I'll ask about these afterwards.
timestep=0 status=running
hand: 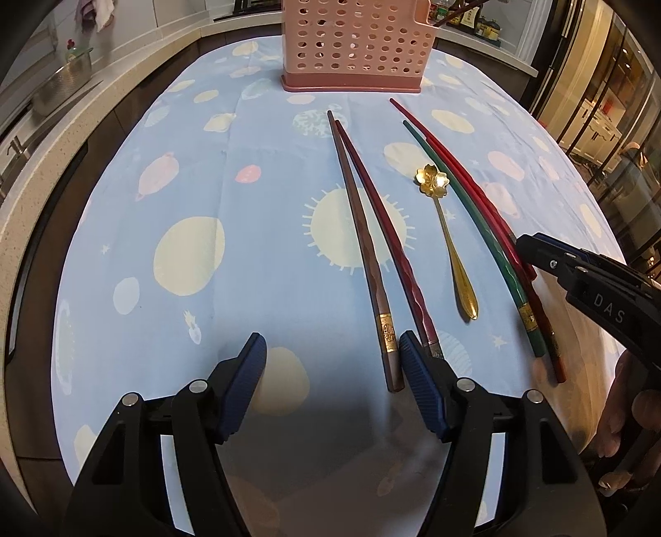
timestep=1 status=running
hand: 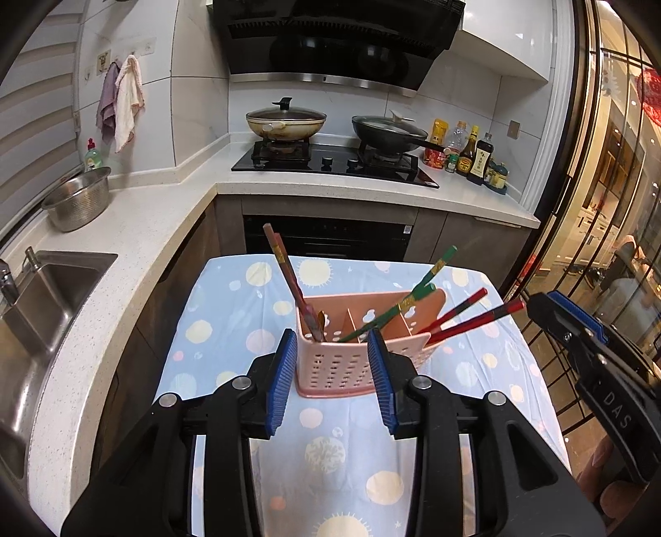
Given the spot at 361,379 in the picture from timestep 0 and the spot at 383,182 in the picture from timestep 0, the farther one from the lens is the spot at 383,182 in the picture from timestep 0.
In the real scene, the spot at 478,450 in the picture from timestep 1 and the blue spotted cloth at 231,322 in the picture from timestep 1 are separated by 40.0 cm, point to point.
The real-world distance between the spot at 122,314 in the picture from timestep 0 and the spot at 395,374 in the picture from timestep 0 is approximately 16.4 cm.
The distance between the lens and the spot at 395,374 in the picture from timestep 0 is 11.5 cm.
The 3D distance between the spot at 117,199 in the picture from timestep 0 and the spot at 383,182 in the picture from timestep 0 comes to 22.7 cm.
